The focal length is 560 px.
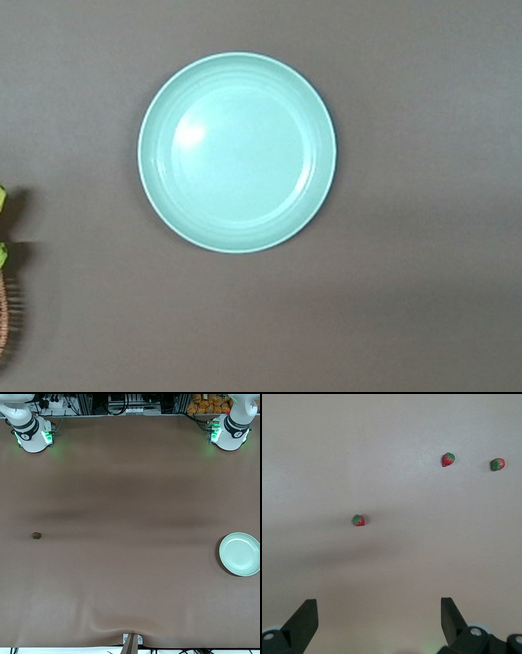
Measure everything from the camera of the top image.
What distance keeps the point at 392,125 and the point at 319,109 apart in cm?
8.1

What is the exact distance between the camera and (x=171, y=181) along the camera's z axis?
584mm

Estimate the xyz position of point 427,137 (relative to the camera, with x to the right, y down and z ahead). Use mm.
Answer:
(170, -59, 601)

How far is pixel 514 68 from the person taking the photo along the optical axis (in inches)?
23.62

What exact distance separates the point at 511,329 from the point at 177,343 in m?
0.365

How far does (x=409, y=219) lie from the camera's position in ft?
1.988

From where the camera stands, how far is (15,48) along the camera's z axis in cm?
57.7

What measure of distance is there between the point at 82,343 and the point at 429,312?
385 mm

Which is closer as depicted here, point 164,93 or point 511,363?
point 164,93

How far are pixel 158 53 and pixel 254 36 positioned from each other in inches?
3.88

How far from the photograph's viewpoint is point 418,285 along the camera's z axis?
0.611 m

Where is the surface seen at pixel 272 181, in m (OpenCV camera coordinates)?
(0.010, -0.015, 0.590)

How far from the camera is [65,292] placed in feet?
1.959

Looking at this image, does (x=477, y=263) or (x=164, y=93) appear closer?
(x=164, y=93)

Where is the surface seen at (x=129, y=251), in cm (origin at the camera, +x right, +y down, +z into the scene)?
(-14.2, 6.0, 59.7)

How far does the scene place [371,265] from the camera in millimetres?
608

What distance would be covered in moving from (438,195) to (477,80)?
0.396ft

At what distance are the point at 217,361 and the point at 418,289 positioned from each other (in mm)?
232

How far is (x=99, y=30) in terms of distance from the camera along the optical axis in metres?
0.580

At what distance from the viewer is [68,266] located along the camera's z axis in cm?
59.5
